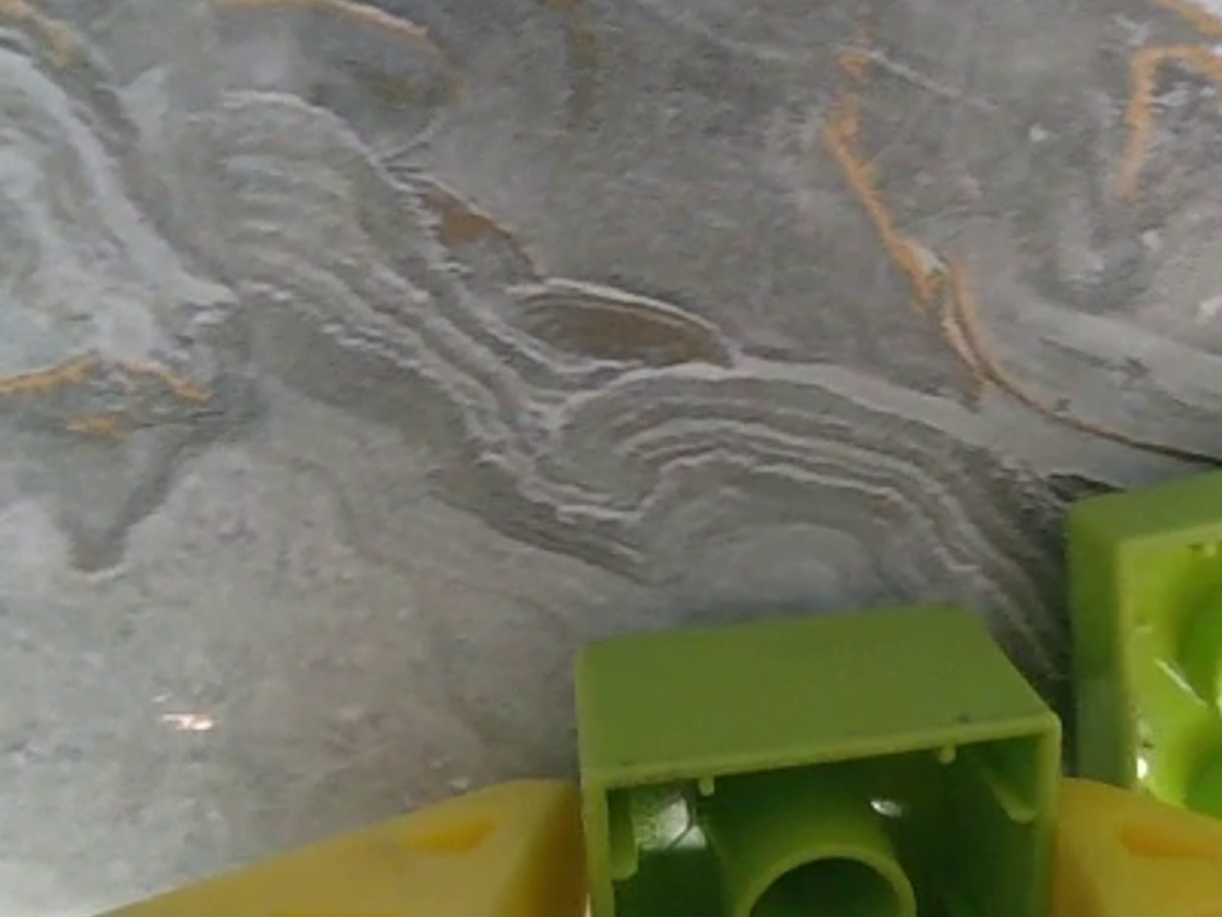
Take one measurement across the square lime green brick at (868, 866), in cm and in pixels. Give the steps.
Physical size ~ 3.1 cm
Edges: (587, 886), (1052, 854)
Apparent size = sqrt((1052 - 587)**2 + (886 - 854)**2) = 466 px
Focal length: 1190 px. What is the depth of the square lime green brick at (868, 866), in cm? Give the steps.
Distance = focal length * physical size / apparent size = 1190 * 3.1 / 466 = 7.9 cm
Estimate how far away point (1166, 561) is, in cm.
9.6
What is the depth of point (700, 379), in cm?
9.3
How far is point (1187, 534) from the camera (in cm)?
9.1
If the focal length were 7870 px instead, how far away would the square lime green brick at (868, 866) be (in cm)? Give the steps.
Distance = focal length * physical size / apparent size = 7870 * 3.1 / 466 = 52.4 cm
